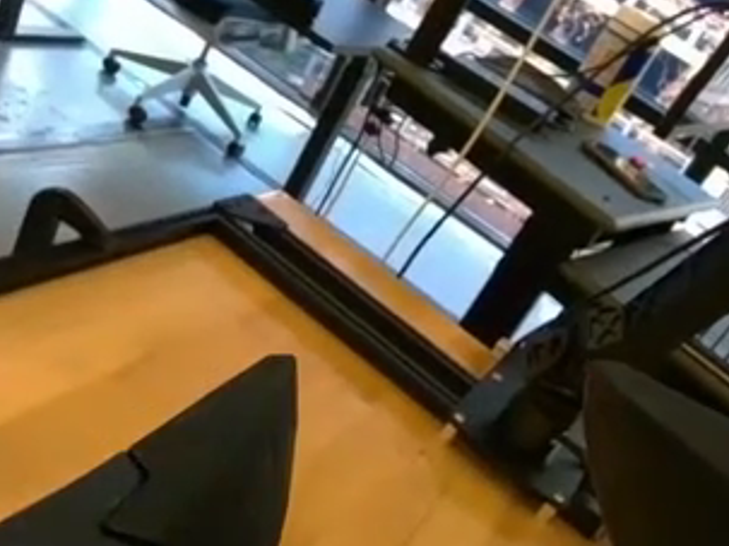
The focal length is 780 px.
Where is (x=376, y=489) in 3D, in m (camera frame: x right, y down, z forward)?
(0.009, 0.166, 0.602)

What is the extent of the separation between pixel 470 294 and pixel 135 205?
1.238 m

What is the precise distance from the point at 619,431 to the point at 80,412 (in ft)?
1.601

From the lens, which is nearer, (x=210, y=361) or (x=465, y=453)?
(x=210, y=361)

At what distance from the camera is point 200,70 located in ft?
10.401

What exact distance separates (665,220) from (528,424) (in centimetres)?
62.9

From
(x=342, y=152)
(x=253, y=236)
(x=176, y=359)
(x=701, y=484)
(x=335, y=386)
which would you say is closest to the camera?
(x=701, y=484)

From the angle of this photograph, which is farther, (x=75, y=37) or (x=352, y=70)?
(x=75, y=37)

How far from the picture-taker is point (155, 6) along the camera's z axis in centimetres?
386.9

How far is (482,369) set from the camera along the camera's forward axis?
2.667ft

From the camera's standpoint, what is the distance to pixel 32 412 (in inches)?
19.78

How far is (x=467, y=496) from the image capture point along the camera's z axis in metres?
0.647

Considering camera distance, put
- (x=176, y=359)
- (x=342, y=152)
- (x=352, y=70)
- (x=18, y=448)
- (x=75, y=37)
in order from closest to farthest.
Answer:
(x=18, y=448) < (x=176, y=359) < (x=352, y=70) < (x=342, y=152) < (x=75, y=37)

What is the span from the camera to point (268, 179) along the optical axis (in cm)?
309.6

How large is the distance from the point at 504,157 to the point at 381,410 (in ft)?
1.640

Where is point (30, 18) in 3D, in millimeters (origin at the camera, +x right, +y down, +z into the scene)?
(-1370, -1045, 3149)

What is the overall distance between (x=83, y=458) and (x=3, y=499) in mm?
58

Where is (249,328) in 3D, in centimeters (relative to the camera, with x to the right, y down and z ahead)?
(-10.2, 4.9, 69.3)

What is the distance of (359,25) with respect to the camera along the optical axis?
2211 mm

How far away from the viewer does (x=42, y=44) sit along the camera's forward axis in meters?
3.055

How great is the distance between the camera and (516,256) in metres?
1.082

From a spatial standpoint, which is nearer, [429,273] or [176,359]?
[176,359]

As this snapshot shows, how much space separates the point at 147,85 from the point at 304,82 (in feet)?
2.586
